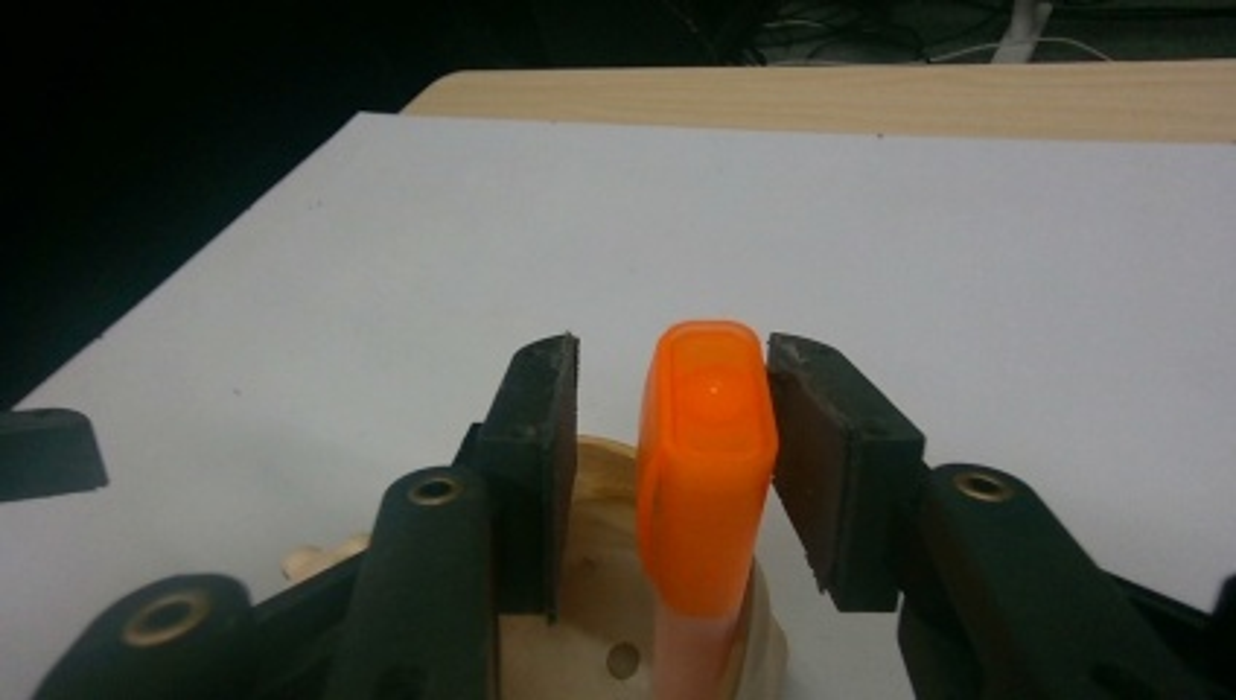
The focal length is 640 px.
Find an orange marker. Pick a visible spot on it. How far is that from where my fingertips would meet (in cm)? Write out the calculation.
Where the fingertips would meet: at (666, 385), depth ≈ 11.2 cm
Orange marker: at (706, 468), depth ≈ 6.3 cm
Forward = object depth - fingertip depth = 6.3 - 11.2 = -4.9 cm
Right of the fingertips ≈ 0.0 cm
Down from the fingertips ≈ 0.5 cm
Straight-line distance = sqrt(forward^2 + right^2 + down^2) = sqrt((-4.9)^2 + 0.0^2 + 0.5^2) = 4.9 cm
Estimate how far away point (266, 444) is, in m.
0.28
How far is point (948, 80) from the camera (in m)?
0.34
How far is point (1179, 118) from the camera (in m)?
0.28
